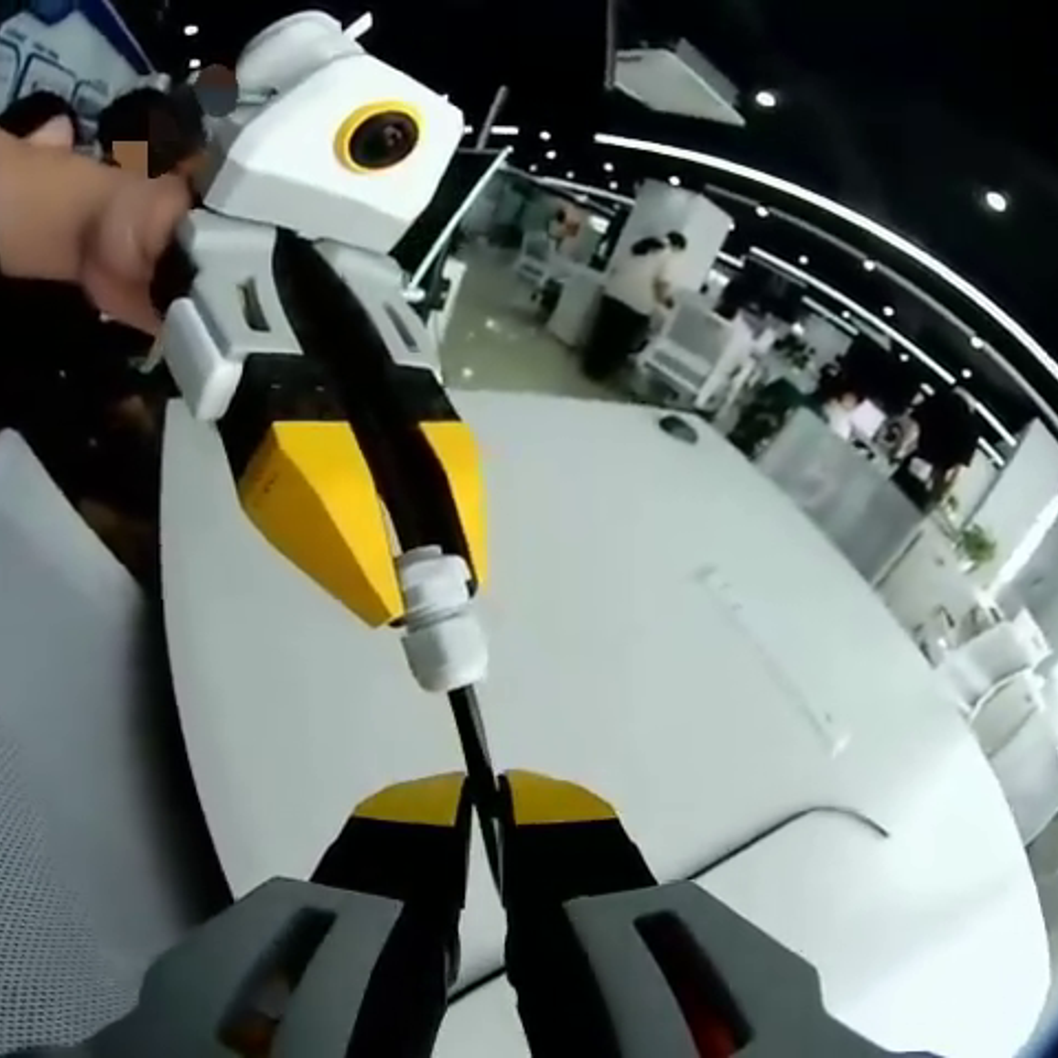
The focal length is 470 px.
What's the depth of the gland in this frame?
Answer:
4.1in
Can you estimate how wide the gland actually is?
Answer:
0.7in
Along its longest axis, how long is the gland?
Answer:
1.3in
